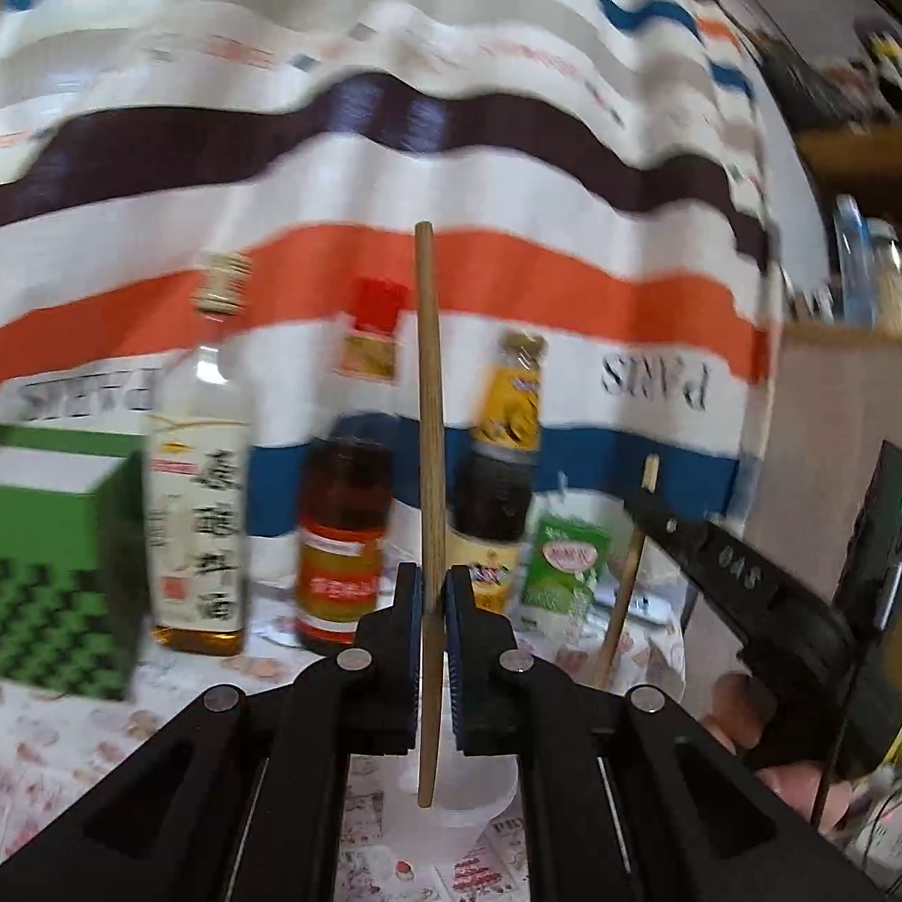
Please tell me whether the yellow label at x=508, y=423 or the small green milk-drink carton is farther from the camera. Answer: The small green milk-drink carton.
The yellow label at x=508, y=423 — how wide is it in reality? Roughly is fine. Answer: Approx. 4 cm.
Calculate the distance from the yellow label at x=508, y=423 to the small green milk-drink carton at x=570, y=549. Roughly is fine. Answer: Approx. 13 cm.
Okay, and how long is the yellow label at x=508, y=423? Roughly is fine. Answer: Approx. 5 cm.
